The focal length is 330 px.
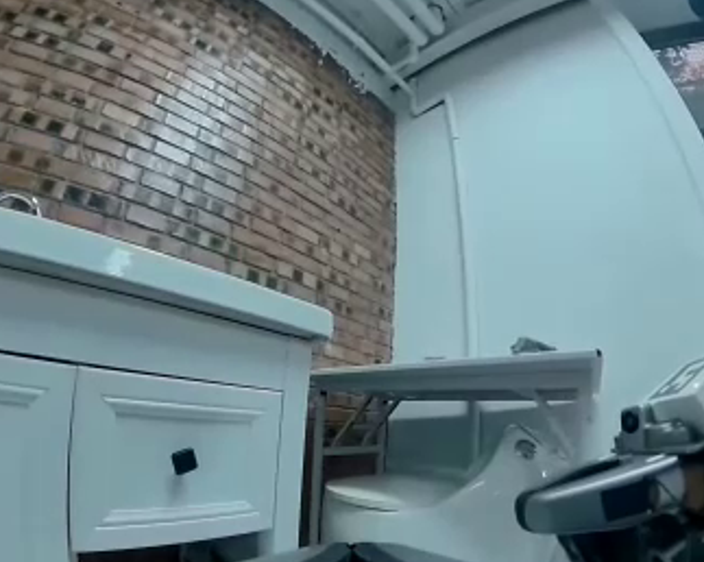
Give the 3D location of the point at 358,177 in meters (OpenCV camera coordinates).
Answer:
(0.031, -0.473, 1.532)

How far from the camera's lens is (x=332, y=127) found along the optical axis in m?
1.499

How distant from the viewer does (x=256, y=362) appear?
1.521 ft

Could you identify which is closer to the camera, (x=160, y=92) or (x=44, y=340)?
(x=44, y=340)

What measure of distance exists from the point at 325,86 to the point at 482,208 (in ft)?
3.029

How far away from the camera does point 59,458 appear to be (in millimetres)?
252

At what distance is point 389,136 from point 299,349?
5.335 feet

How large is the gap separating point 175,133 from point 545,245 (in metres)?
1.278

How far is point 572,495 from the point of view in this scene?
5.82 inches

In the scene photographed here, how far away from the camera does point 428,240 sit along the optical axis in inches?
58.40

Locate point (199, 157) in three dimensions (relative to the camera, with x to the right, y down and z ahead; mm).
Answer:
(-462, -402, 986)

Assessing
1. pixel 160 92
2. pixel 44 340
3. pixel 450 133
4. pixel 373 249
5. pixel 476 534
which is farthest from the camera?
pixel 450 133

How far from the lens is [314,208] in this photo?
4.220 ft

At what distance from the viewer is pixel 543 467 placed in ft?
1.830

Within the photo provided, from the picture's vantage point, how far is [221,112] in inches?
42.84

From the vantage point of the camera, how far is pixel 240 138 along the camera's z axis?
1121 millimetres

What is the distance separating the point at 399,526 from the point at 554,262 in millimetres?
1002

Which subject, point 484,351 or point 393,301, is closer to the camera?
point 484,351

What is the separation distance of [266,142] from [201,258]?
537mm

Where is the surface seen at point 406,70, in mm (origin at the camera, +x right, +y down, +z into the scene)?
(324, -1266, 1913)

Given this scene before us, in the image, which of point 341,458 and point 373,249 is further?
point 373,249

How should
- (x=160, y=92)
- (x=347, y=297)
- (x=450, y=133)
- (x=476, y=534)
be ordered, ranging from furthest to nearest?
1. (x=450, y=133)
2. (x=347, y=297)
3. (x=160, y=92)
4. (x=476, y=534)

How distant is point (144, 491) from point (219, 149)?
102.9cm
